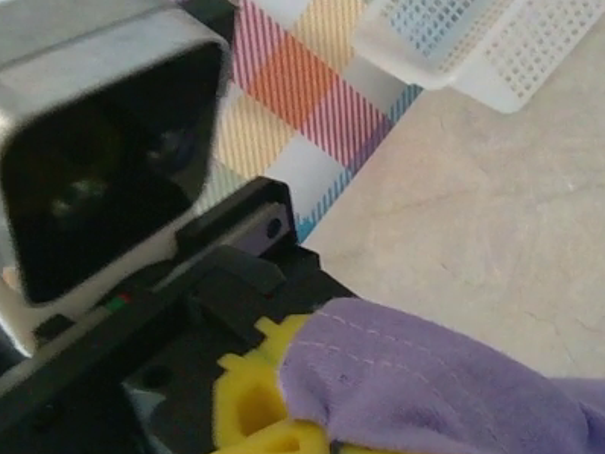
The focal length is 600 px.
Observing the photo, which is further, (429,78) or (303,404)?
(429,78)

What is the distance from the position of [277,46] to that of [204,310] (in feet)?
2.058

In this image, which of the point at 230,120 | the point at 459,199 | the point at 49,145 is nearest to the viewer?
the point at 49,145

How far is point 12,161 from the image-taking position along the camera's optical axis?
0.082 metres

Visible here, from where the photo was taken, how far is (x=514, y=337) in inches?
17.46

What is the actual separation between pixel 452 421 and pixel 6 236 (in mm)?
73

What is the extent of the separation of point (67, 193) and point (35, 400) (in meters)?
0.040

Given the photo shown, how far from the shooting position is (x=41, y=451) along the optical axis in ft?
0.359

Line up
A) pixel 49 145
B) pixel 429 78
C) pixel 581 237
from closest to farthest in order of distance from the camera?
pixel 49 145 < pixel 581 237 < pixel 429 78

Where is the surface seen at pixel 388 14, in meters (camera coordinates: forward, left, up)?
(0.697, -0.102, 0.251)

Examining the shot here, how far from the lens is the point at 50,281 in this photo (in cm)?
11.0

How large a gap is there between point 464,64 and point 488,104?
0.084m

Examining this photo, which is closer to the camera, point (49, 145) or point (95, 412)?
point (49, 145)

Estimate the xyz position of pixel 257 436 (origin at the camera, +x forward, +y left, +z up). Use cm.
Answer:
(8.3, 0.6, -2.9)

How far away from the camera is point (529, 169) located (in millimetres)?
519

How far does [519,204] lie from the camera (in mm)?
508

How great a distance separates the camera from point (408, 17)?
2.302 ft

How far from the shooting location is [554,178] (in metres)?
0.491

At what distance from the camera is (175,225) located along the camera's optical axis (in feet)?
0.480

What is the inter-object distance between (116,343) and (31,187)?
0.134 feet

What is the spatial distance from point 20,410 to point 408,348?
6.9cm

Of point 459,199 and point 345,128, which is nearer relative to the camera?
point 459,199

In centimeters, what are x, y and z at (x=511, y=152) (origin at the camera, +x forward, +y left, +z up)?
(54.7, -19.5, 6.9)
